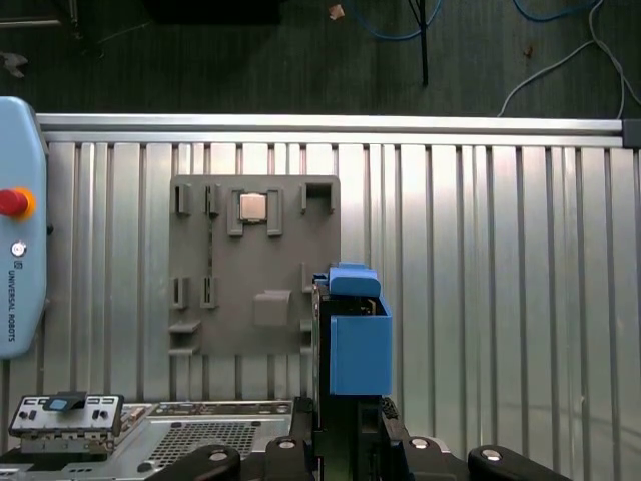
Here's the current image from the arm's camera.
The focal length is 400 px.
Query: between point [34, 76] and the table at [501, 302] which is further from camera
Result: Point [34, 76]
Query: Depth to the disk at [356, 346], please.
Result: 12.7 centimetres
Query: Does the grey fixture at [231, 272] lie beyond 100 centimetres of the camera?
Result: No
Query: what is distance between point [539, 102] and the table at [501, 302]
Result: 115.0 centimetres
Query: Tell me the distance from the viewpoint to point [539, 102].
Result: 135.3 centimetres
